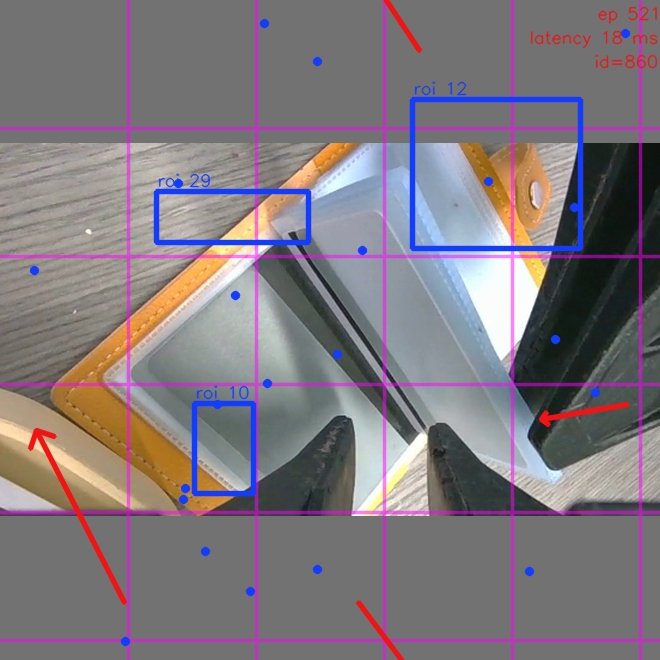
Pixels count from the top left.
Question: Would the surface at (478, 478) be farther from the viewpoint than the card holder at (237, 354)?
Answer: No.

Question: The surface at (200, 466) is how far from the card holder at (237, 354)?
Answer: 34 millimetres.

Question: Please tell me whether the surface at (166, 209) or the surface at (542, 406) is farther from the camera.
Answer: The surface at (166, 209).

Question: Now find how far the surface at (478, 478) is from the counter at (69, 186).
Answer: 123 millimetres.

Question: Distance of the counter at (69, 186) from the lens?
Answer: 143 millimetres.

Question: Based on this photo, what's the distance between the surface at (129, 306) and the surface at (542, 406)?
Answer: 112 millimetres.

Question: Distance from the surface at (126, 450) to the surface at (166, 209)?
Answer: 67 millimetres.

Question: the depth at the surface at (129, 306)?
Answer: 150 millimetres.

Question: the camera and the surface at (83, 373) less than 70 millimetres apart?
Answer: No.

